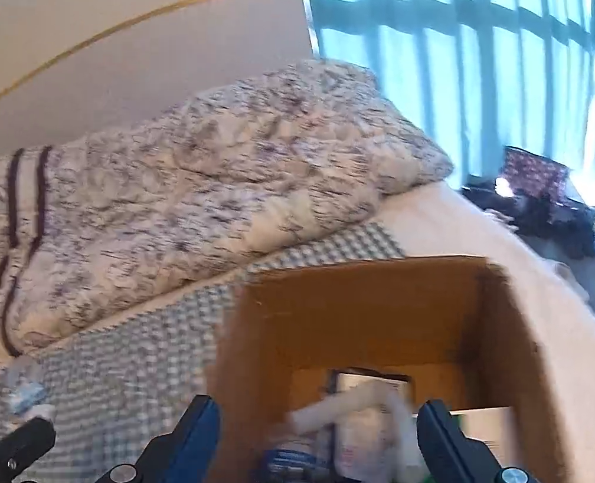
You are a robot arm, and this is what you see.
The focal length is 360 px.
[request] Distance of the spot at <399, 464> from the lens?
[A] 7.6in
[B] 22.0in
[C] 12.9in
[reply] [A]
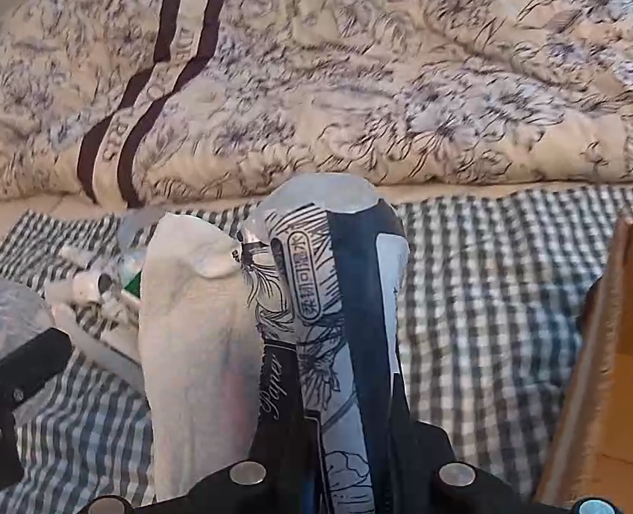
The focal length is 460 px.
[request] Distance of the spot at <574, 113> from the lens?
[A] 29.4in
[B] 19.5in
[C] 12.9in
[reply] [B]
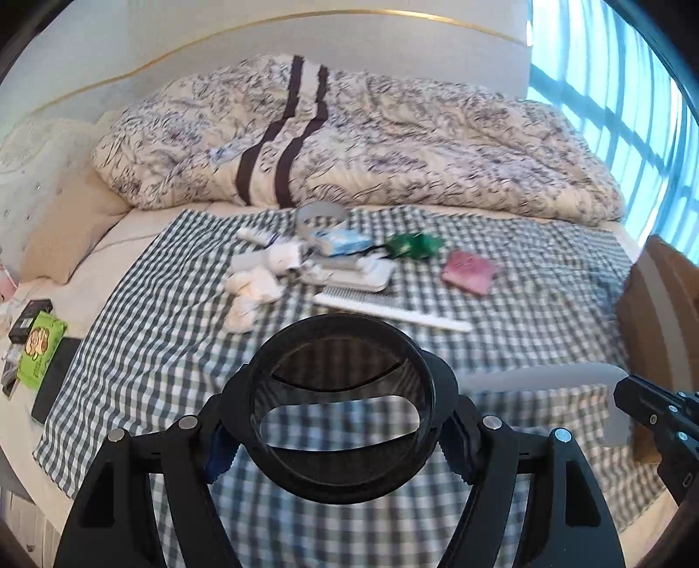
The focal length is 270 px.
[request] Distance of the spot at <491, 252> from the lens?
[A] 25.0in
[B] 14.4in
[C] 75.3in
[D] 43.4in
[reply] [B]
